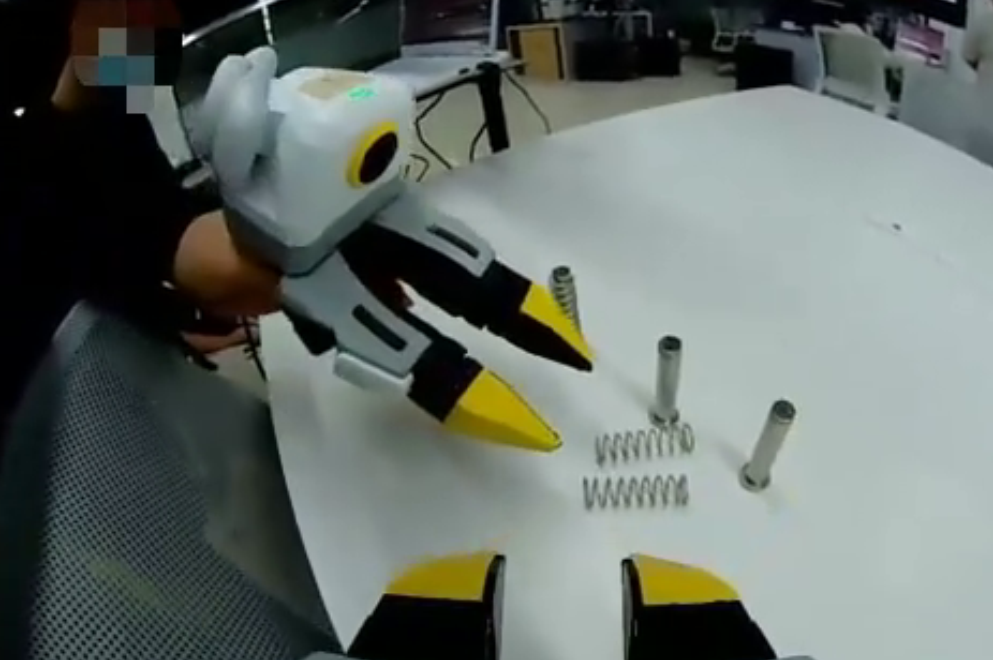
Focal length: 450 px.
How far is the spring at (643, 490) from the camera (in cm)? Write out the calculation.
True size ≈ 5.3 cm
Opposite edges: (584, 492), (687, 490)
Size in pixels = √((687 - 584)² + (492 - 490)²) = 103 px
Depth = focal length × true size / size in pixels = 450 × 5.3 / 103 = 23.2 cm
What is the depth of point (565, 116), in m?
3.21
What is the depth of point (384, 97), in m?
0.13
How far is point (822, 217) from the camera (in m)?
0.40
